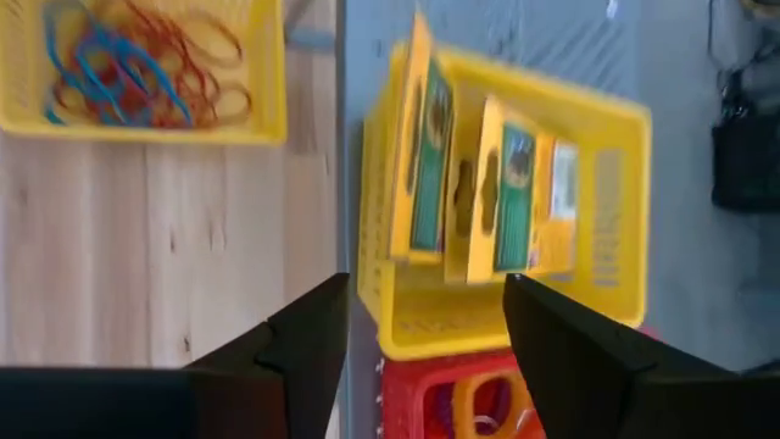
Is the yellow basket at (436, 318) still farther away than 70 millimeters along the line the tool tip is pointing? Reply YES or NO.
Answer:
NO
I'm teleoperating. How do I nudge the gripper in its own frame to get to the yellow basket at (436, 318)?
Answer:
right 9 millimeters, down 39 millimeters, forward 44 millimeters
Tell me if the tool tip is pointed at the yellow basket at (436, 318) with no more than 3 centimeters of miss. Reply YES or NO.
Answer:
NO
